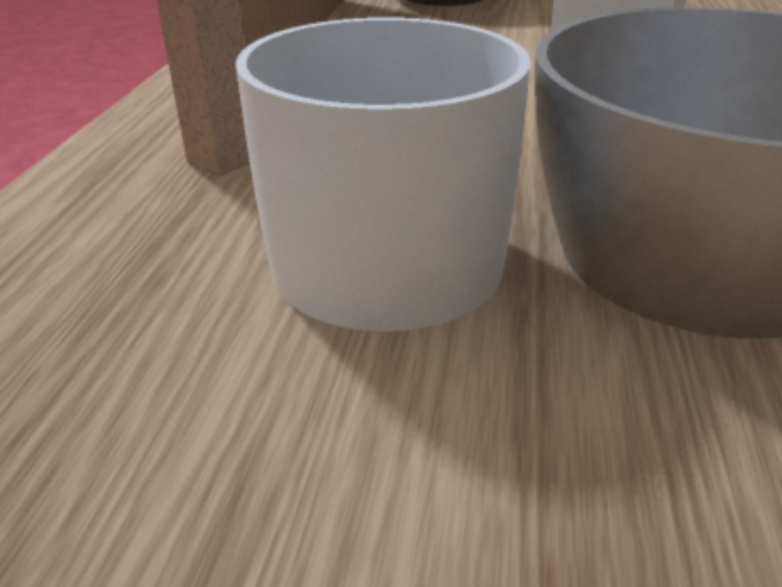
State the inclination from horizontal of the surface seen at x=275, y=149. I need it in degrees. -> 89
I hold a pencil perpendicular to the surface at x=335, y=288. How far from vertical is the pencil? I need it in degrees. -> 86
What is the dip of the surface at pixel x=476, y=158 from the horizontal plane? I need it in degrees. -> 89
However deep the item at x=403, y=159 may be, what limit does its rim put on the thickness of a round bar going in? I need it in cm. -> 8.9
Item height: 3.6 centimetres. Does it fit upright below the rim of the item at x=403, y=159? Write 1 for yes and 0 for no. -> 1
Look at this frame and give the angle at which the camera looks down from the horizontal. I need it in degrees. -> 34
